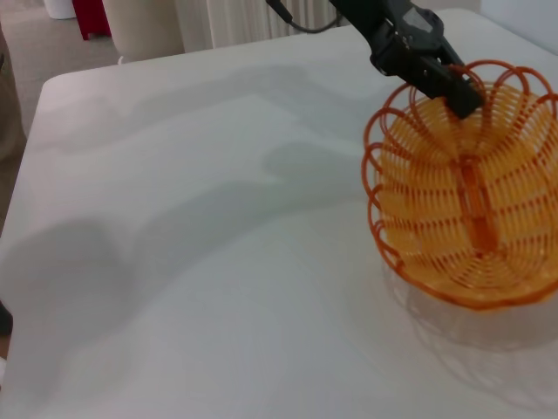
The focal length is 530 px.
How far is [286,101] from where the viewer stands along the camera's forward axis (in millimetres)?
574

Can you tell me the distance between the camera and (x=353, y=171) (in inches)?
17.76

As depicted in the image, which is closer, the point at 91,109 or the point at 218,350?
the point at 218,350

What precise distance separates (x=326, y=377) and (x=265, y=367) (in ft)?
0.114

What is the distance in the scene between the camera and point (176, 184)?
458mm

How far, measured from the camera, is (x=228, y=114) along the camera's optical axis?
56.0 centimetres

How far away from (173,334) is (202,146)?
232 millimetres

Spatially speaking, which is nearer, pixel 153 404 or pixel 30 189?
pixel 153 404

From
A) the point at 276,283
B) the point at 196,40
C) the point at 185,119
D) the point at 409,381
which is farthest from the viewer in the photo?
the point at 196,40

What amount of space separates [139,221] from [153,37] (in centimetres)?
153.4

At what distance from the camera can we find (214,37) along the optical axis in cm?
179.4

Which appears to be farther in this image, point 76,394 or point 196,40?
point 196,40

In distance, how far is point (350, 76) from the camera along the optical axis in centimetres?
61.1

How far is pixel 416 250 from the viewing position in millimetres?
343

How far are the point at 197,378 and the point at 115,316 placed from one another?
78 mm

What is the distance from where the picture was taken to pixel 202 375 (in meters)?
0.296

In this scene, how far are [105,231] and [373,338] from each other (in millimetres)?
225

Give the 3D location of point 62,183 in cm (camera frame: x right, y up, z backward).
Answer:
(-19.8, 2.4, -47.5)

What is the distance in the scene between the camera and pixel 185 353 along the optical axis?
310mm

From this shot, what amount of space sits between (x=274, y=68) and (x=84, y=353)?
0.435 metres

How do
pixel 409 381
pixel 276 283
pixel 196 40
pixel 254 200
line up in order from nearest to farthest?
1. pixel 409 381
2. pixel 276 283
3. pixel 254 200
4. pixel 196 40

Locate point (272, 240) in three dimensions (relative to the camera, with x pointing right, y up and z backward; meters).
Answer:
(-0.009, -0.022, -0.387)

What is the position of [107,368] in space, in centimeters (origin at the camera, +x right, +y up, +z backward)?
(-10.2, -9.1, -30.6)
